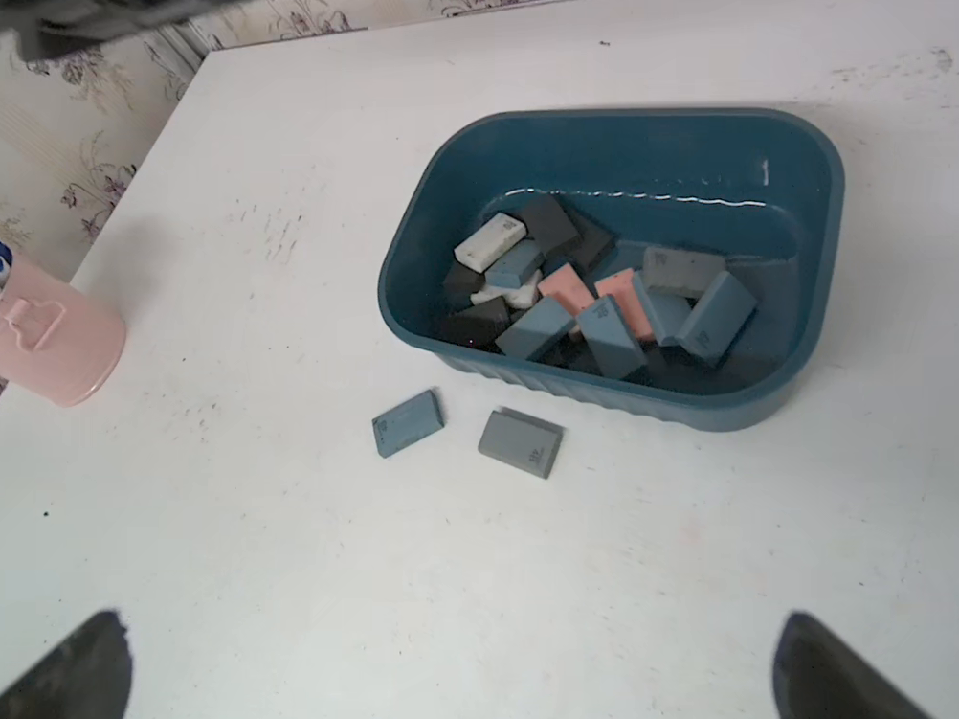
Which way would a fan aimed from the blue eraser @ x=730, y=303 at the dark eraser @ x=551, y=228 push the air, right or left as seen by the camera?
Left
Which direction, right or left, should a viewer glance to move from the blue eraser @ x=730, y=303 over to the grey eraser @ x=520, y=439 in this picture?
Left
